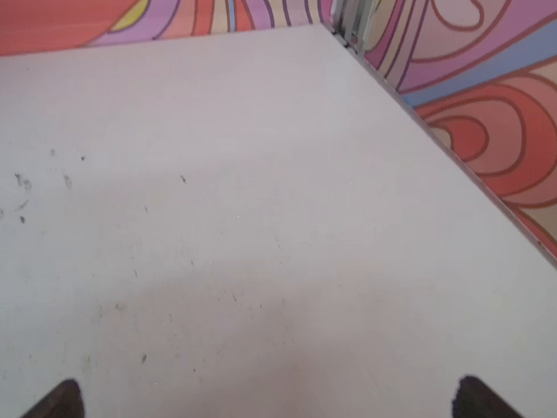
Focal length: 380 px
Ranking the surface at (220,348) and the surface at (490,395) by depth, the farther comes out as the surface at (220,348).
The depth of the surface at (527,122) is 31 cm.
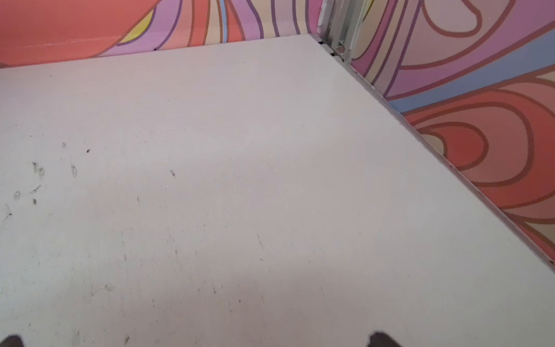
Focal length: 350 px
Ranking the surface at (251,52) and the surface at (313,127) by depth, the farther comes out as the surface at (251,52).
The depth of the surface at (500,257) is 26 cm.
